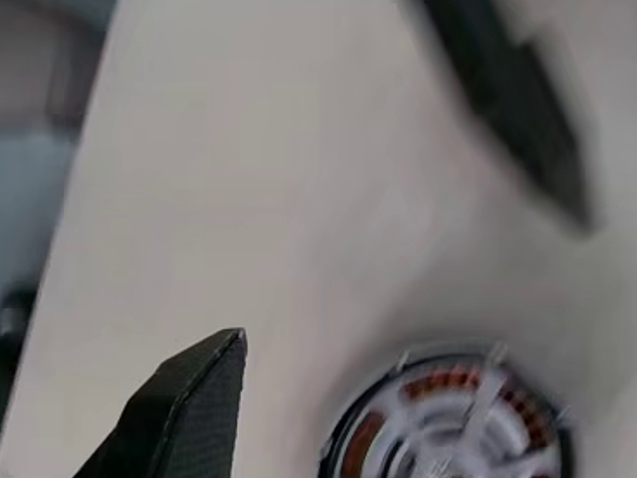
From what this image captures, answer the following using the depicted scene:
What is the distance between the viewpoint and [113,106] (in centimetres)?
22.7

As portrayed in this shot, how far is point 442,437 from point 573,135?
101mm

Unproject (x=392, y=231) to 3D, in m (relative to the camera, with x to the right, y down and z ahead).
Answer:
(0.026, -0.003, 0.238)

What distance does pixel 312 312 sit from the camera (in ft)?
0.77

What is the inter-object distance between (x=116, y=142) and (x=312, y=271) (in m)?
0.08

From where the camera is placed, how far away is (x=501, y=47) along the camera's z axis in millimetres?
167

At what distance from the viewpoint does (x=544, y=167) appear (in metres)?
0.18

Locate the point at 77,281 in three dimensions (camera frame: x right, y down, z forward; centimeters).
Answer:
(-7.7, 1.4, 22.7)

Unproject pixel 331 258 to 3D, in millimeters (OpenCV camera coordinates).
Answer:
(5, 7, 235)

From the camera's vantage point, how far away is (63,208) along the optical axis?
0.744 feet

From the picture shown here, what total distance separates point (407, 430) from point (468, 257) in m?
0.07

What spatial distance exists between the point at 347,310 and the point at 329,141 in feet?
0.19

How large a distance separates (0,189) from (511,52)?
94.2 cm

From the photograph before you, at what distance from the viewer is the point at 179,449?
0.252 feet

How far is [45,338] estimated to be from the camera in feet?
0.74

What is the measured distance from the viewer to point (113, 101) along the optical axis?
0.23 metres

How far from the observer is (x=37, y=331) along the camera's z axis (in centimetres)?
22.7
